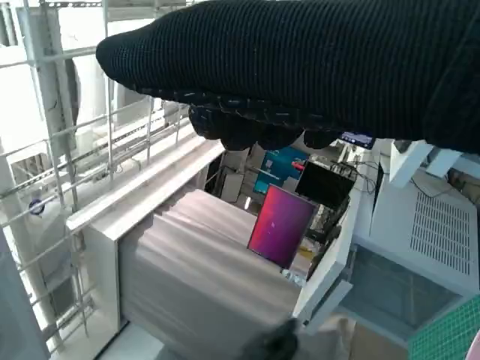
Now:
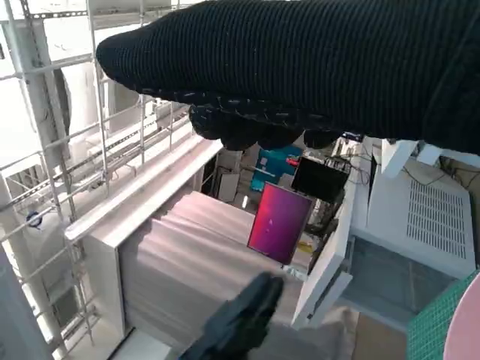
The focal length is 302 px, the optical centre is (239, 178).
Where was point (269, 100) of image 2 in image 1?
on the gripper
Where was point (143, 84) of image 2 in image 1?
on the gripper
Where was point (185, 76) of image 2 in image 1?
on the gripper
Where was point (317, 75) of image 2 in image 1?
on the gripper
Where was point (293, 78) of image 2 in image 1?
on the gripper
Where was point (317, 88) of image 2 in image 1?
on the gripper
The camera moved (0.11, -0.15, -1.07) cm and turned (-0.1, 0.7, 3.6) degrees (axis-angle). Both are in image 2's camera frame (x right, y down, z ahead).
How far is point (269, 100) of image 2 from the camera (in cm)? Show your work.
Same point in image 1: it moves with the camera, so can't triangulate
Depth: about 7.1 cm
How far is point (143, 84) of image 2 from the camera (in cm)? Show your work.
Same point in image 1: it moves with the camera, so can't triangulate
Depth: about 8.2 cm
